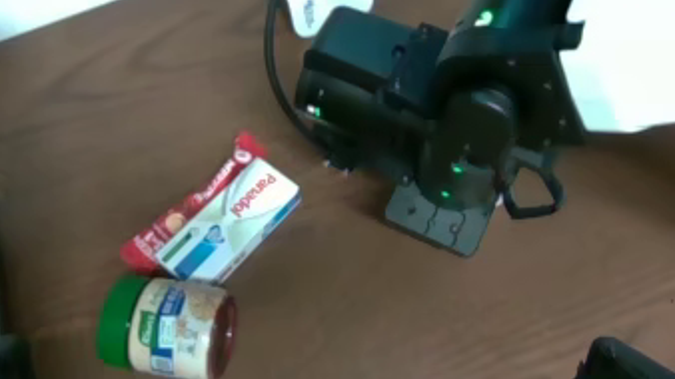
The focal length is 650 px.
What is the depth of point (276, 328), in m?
0.507
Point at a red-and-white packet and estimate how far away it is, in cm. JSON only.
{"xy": [138, 252], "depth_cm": 53.9}
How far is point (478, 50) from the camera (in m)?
0.272
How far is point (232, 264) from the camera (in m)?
0.526
